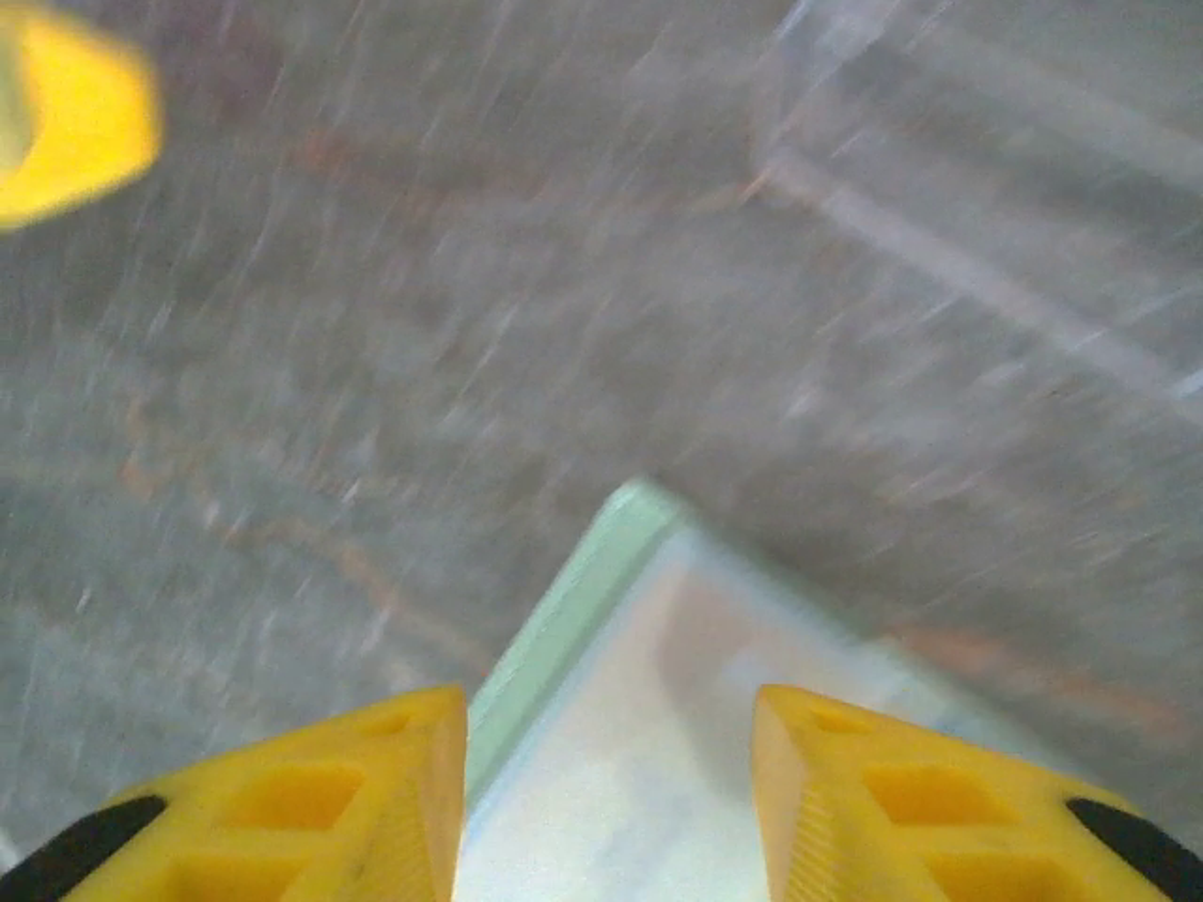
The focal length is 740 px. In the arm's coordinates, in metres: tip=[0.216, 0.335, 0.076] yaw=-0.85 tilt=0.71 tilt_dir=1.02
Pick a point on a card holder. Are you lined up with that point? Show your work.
Card holder: at (630, 724)
Going straight down, the gripper lands at: (680, 681)
Offset right in the picture ≈ -0.010 m
Offset up in the picture ≈ -0.008 m
Picture right, in the arm's axes = (cos(yaw), sin(yaw)) = (cos(-0.85), sin(-0.85)) = (0.660, -0.751)
Picture up, in the arm's axes = (-sin(yaw), cos(yaw)) = (0.751, 0.660)
Move = offset right · picture right + offset up · picture up = -0.010 · (0.660, -0.751) + (-0.008) · (0.751, 0.660) = (-0.013, 0.002) m
Target = tip + move = (0.216, 0.335) + (-0.013, 0.002) = (0.203, 0.337) m
Length of the move = √((-0.013)² + 0.002²) = 0.013 m
Lined up (within 0.02 m)? 0.013 < 0.02, so yes
